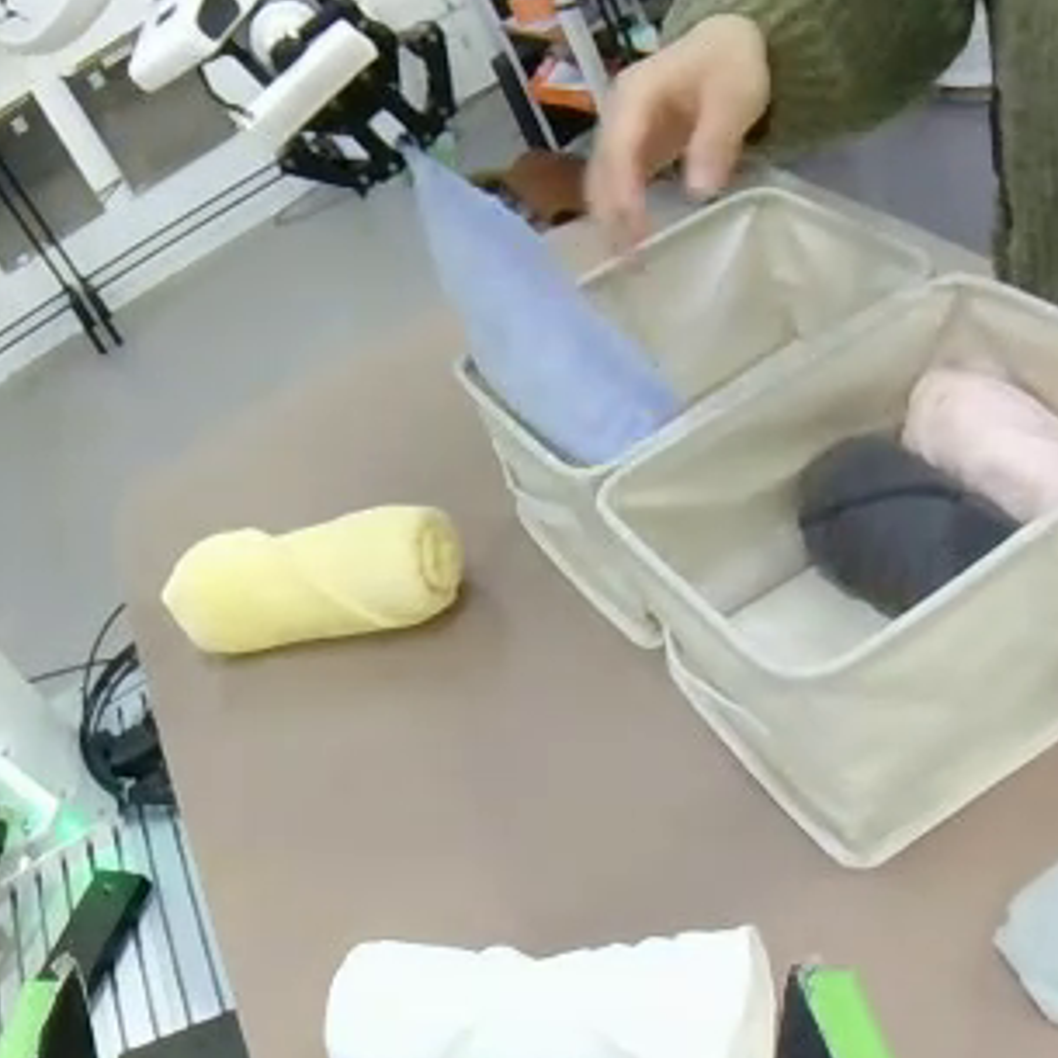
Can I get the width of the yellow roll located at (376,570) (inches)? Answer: 3.1
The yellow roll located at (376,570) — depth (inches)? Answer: 34.3
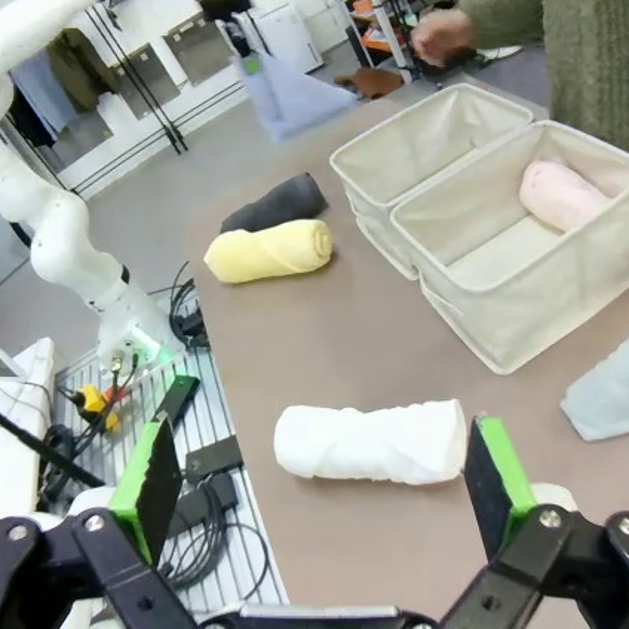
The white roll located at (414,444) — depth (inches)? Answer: 20.3
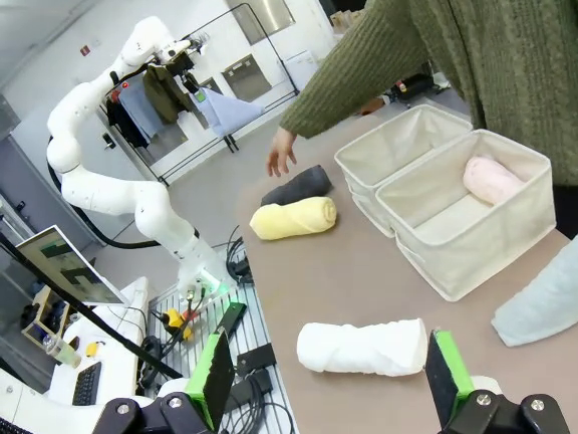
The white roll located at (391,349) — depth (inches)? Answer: 20.3
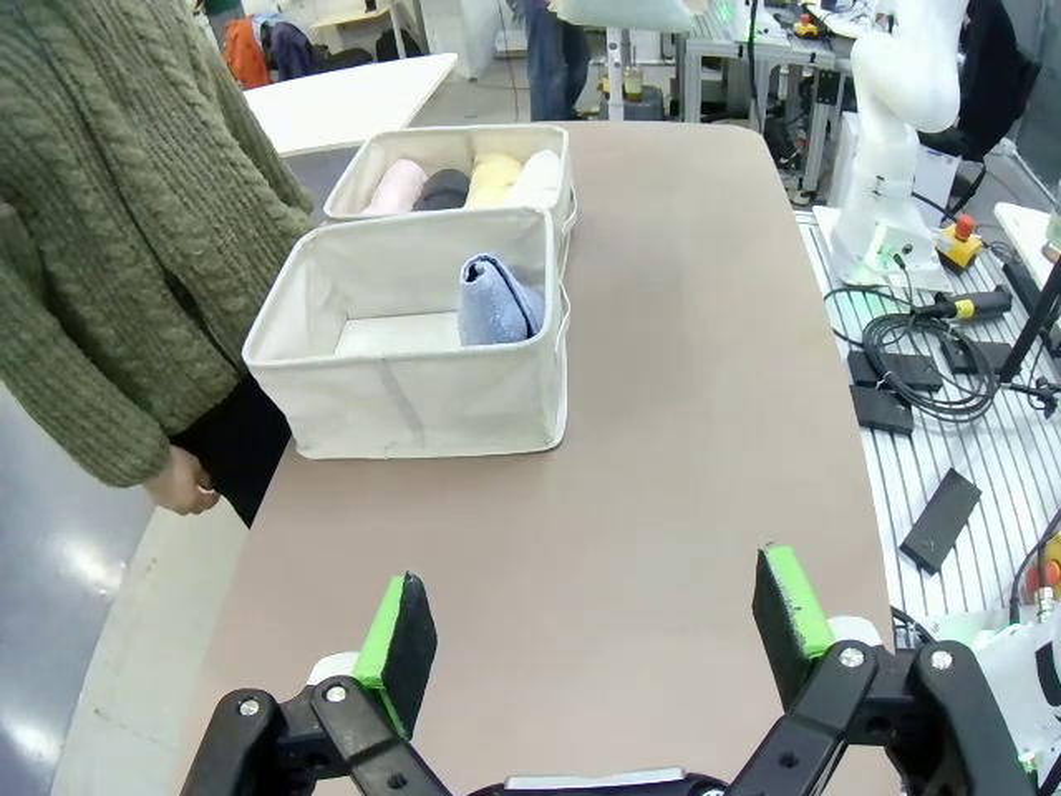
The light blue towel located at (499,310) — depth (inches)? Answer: 19.2
